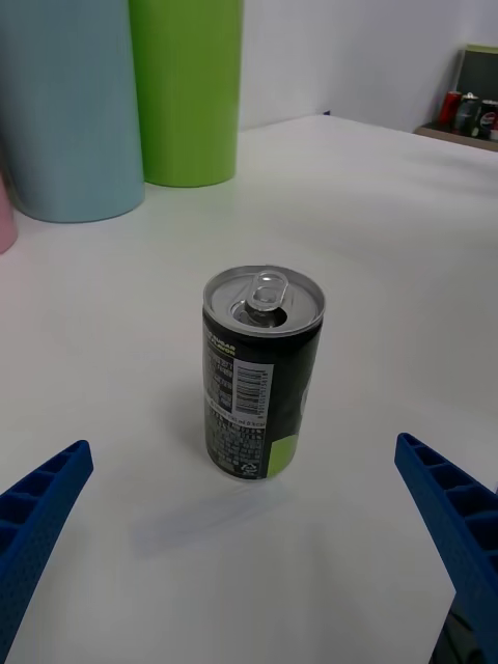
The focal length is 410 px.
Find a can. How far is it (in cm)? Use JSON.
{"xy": [259, 339], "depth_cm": 15.9}
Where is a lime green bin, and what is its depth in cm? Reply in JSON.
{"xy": [187, 70], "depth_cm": 46.6}
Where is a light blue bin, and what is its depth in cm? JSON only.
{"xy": [70, 116], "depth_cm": 39.1}
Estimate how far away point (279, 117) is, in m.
0.863
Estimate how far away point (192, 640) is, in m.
0.165
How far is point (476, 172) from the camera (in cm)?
66.4
